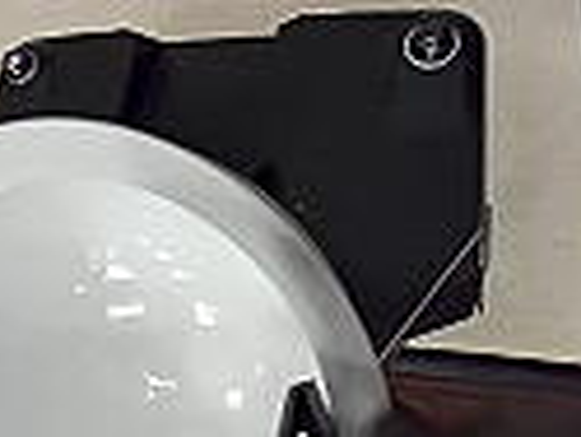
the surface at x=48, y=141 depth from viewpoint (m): 0.15
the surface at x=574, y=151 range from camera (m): 0.61
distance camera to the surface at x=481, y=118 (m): 0.41
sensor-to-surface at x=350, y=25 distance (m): 0.46
